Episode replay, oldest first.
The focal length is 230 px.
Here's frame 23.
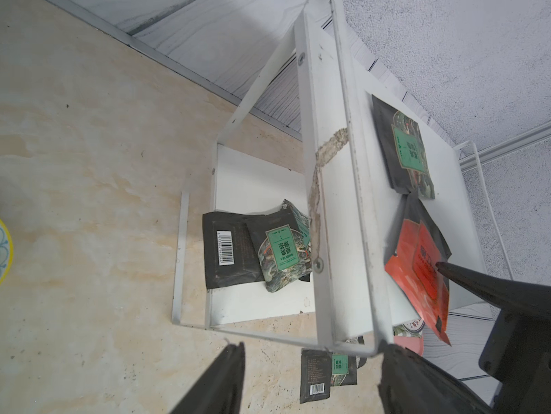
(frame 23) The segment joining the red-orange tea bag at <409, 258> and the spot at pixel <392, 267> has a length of 2.1 centimeters.
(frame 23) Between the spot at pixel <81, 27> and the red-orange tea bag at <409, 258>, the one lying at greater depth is the spot at pixel <81, 27>.
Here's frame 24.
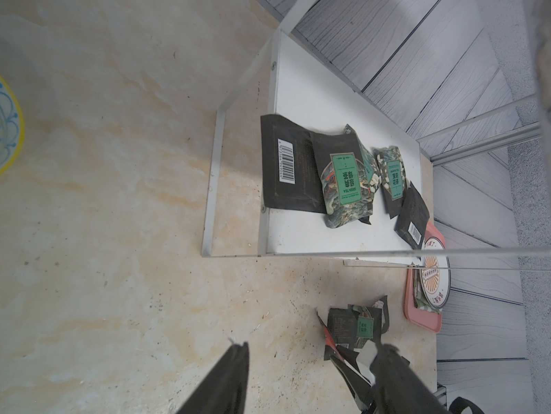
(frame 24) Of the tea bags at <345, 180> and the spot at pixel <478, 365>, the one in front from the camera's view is the tea bags at <345, 180>.
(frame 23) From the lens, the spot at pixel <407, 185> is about 17.5 centimeters away.
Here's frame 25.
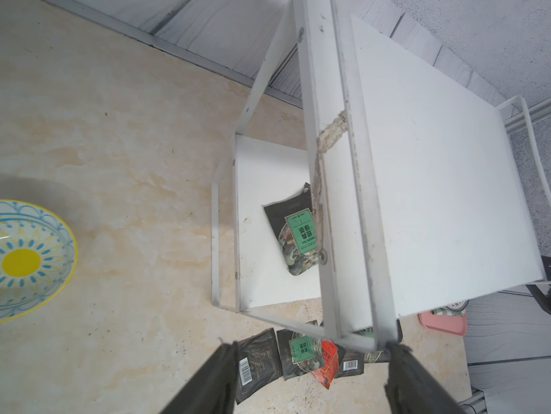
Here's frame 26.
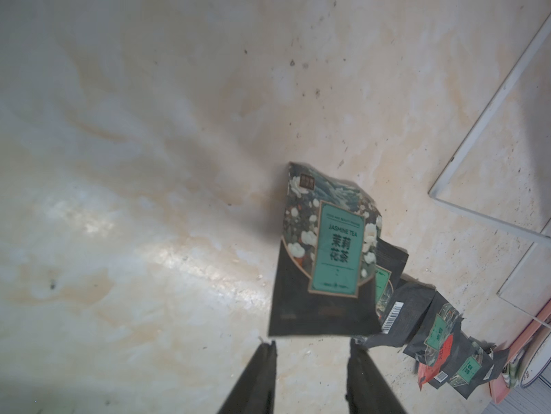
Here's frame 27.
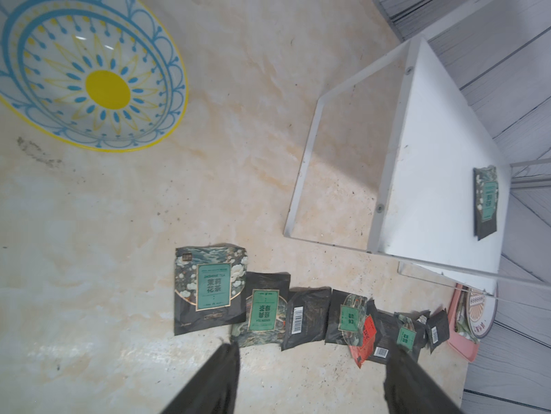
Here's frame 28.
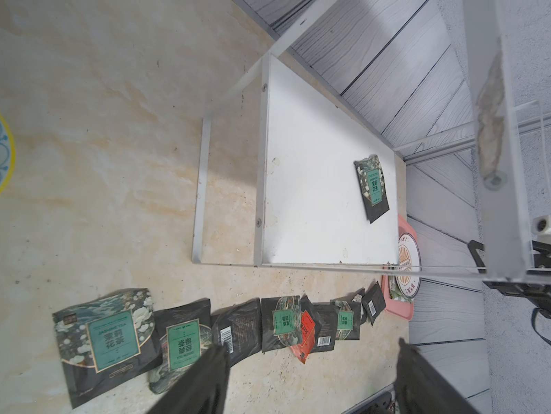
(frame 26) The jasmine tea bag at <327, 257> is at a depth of 11.6 centimeters.
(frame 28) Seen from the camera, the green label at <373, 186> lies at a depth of 33.4 centimeters.
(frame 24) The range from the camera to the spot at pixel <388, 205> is 28.8 centimeters.
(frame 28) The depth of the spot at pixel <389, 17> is 44.0 centimeters.
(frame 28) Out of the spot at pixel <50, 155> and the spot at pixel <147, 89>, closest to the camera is the spot at pixel <50, 155>.
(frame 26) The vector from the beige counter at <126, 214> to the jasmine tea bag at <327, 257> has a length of 9.7 centimeters.
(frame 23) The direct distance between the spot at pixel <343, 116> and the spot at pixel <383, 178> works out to 4.9 centimeters.
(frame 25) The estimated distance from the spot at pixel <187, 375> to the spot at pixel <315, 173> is 37.0 centimeters.
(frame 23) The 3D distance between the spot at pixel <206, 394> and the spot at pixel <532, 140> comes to 94.0 centimeters.
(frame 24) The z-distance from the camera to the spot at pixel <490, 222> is 63.6 centimeters.
